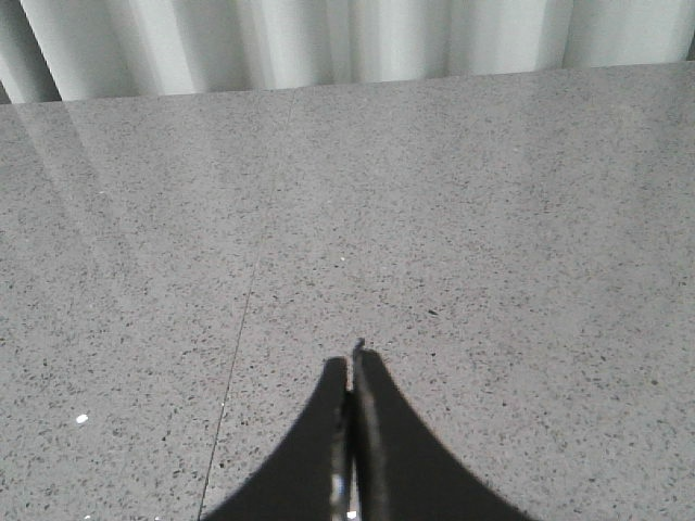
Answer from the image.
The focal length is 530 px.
Of the spot at pixel (203,36) and the spot at pixel (440,434), which one is farther from the camera? Reply in plain English.
Of the spot at pixel (440,434) and the spot at pixel (203,36), the camera is farther from the spot at pixel (203,36).

Of the spot at pixel (243,357) and the spot at pixel (686,130), which one is farther from the camera? Reply in plain English.
Of the spot at pixel (686,130) and the spot at pixel (243,357), the camera is farther from the spot at pixel (686,130).

Of the spot at pixel (333,231) and the spot at pixel (441,104), which one is farther from the camera? Reply in plain English.
Of the spot at pixel (441,104) and the spot at pixel (333,231), the camera is farther from the spot at pixel (441,104).

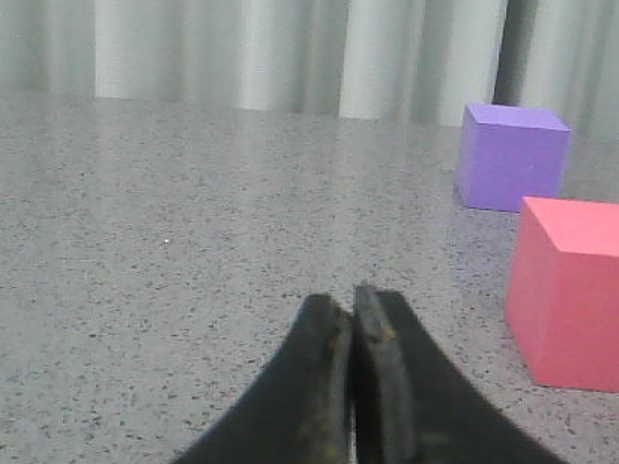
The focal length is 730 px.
Of the spot at pixel (57,56) and the spot at pixel (477,250), which one is farther from the camera? Reply in plain English.
Of the spot at pixel (477,250) and the spot at pixel (57,56), the camera is farther from the spot at pixel (57,56).

Of the spot at pixel (248,93) and the spot at pixel (2,218), which one is farther from the camera? Reply in plain English.
Of the spot at pixel (2,218) and the spot at pixel (248,93), the camera is farther from the spot at pixel (248,93).

Of the spot at pixel (209,407) and the spot at pixel (71,68), which one is farther from the camera? Reply in plain English.
Of the spot at pixel (71,68) and the spot at pixel (209,407), the camera is farther from the spot at pixel (71,68).

